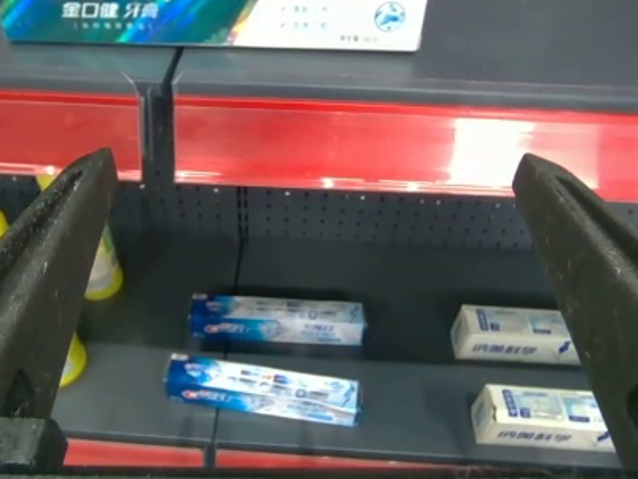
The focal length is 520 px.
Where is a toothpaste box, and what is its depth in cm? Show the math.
Location: (207, 382)
Endpoints: (166, 376), (358, 405)
Apparent span = √((358 − 166)² + (405 − 376)²) = 194 px
Real span ≈ 19.9 cm
Depth = focal length × real span / apparent span = 520 × 19.9 / 194 = 53.3 cm
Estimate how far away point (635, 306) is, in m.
0.09
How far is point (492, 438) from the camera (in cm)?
51.5
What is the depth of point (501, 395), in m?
0.51
